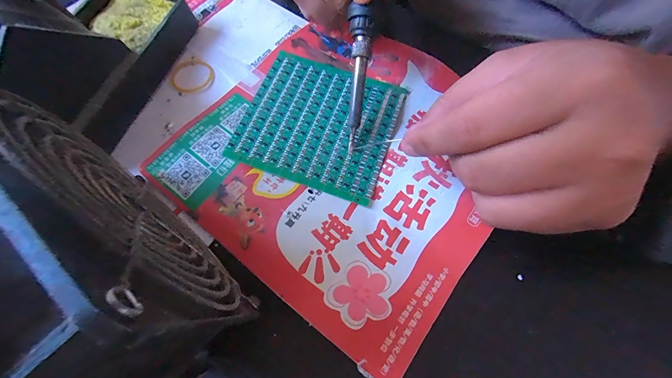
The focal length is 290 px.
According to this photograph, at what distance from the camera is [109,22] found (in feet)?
0.694

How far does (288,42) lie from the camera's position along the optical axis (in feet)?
0.744

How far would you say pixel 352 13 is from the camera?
172 millimetres

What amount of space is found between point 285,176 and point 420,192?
0.086 meters

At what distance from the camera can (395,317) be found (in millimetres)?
159

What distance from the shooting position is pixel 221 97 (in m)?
0.210

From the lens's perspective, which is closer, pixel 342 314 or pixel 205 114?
pixel 342 314

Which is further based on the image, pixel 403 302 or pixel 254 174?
pixel 254 174

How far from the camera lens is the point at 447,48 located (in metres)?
0.271

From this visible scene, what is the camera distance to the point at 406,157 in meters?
0.190

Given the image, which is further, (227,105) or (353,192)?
(227,105)

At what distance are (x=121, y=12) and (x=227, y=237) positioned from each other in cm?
19.4

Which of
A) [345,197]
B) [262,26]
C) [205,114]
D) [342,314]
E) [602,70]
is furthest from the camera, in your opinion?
[262,26]

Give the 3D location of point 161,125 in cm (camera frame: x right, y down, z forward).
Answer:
(-12.3, -4.5, 20.3)

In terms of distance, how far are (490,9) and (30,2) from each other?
310 millimetres

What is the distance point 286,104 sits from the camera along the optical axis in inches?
8.00

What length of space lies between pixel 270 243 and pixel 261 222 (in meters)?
0.015

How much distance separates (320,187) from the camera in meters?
0.183

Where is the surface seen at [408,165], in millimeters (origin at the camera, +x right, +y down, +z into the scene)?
(47, -16, 188)

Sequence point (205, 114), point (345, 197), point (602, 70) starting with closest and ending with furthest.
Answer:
point (602, 70)
point (345, 197)
point (205, 114)

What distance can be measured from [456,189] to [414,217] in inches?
1.29

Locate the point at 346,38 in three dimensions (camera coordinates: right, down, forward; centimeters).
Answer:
(0.8, -12.3, 23.6)

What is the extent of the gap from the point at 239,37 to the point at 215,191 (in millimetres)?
138
